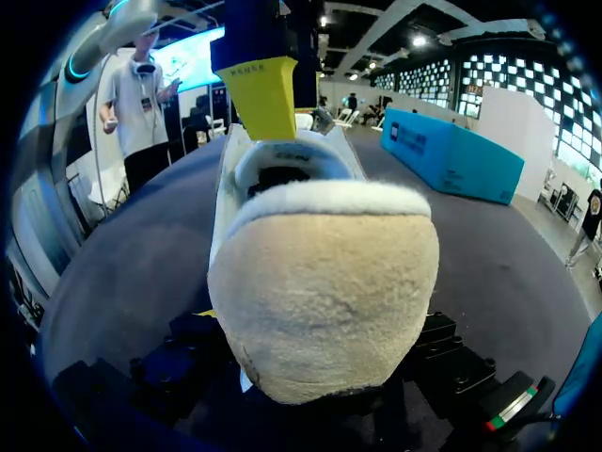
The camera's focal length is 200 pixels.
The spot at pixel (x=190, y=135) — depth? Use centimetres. Depth: 253.3 cm.
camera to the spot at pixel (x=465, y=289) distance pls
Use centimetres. 14.8 cm.
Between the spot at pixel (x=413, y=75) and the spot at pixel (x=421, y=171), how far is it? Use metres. ~7.413 m
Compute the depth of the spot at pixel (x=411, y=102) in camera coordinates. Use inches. About 192.2 in from the camera.
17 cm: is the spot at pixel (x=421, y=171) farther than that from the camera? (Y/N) Y
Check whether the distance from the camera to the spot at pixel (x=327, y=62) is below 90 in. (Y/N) N
